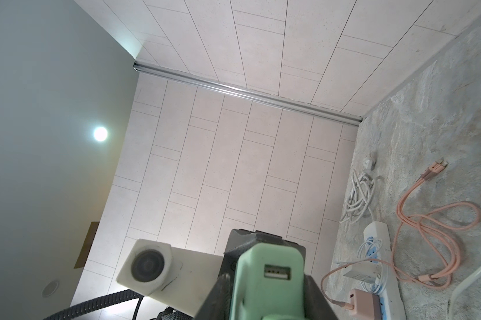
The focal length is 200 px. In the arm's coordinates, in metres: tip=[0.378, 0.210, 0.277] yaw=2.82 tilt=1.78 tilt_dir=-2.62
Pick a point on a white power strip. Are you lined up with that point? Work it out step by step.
White power strip: pixel (394, 302)
Going straight down, the gripper lands: right of the image
Error right in the image ≈ -0.010 m
Error up in the image ≈ 0.268 m
Image right, in the arm's axes = (cos(yaw), sin(yaw)) = (cos(2.82), sin(2.82)) = (-0.949, 0.316)
Image up, in the arm's axes = (-sin(yaw), cos(yaw)) = (-0.316, -0.949)
Move = error right * image right + error up * image up = -0.010 * (-0.949, 0.316) + 0.268 * (-0.316, -0.949) = (-0.075, -0.257) m
Goal = tip + move = (0.378, 0.210) + (-0.075, -0.257) = (0.303, -0.047) m
Length of the move = sqrt((-0.075)^2 + (-0.257)^2) = 0.268 m
Lined up (within 0.02 m)? 0.268 >= 0.02, so no
